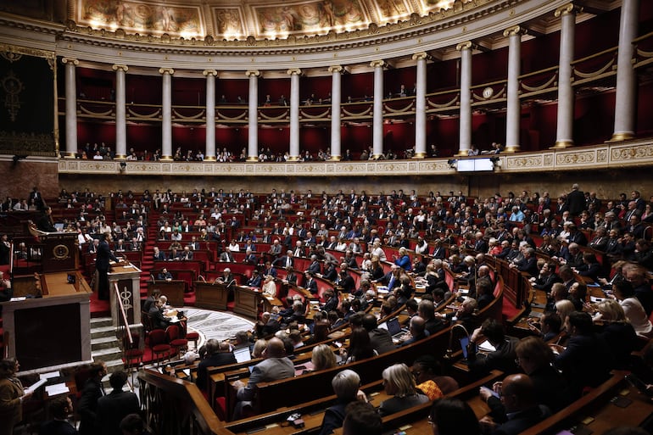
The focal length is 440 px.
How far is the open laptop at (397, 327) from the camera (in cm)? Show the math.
Edge pixels: (390, 319), (399, 336)
Real span ≈ 26.8 cm
Span in pixels = √((399 − 390)² + (336 − 319)²) = 19 px
Depth = focal length × real span ÷ span in pixels = 440 × 26.8 ÷ 19 = 620.6 cm
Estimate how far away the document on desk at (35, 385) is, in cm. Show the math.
Edge pixels: (25, 394), (46, 378)
Real span ≈ 36.0 cm
Span in pixels = √((46 − 25)² + (394 − 378)²) = 26 px
Depth = focal length × real span ÷ span in pixels = 440 × 36.0 ÷ 26 = 609.2 cm
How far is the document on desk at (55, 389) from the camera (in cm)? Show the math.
Edge pixels: (45, 391), (68, 387)
Real span ≈ 36.7 cm
Span in pixels = √((68 − 45)² + (391 − 387)²) = 23 px
Depth = focal length × real span ÷ span in pixels = 440 × 36.7 ÷ 23 = 702.1 cm
